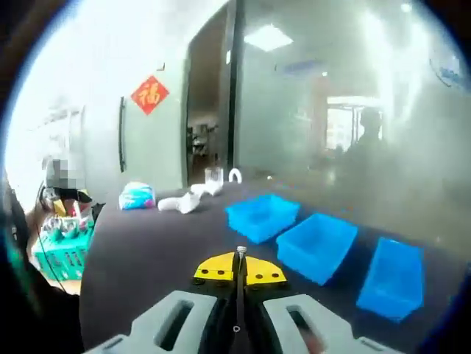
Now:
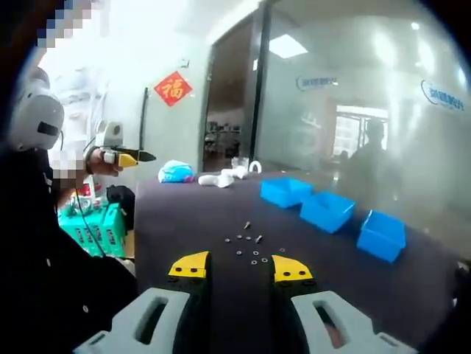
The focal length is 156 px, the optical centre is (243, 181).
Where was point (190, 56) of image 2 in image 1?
[166, 58]
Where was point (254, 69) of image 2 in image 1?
[227, 63]
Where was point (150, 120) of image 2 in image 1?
[128, 131]
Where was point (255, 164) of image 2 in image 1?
[234, 173]
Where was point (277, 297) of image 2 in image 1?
on the gripper
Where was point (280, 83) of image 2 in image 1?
[256, 75]
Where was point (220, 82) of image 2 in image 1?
[201, 82]
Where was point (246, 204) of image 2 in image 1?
[208, 241]
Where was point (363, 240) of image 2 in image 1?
[365, 299]
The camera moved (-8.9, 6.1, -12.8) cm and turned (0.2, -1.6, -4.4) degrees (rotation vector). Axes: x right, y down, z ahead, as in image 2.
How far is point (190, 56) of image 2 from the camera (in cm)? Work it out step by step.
Same point in image 1: (166, 58)
Lens distortion: too large to triangulate
Estimated depth ≈ 132.2 cm
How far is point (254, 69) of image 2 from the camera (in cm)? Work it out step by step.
Same point in image 1: (227, 63)
Lens distortion: too large to triangulate
Estimated depth ≈ 85.3 cm
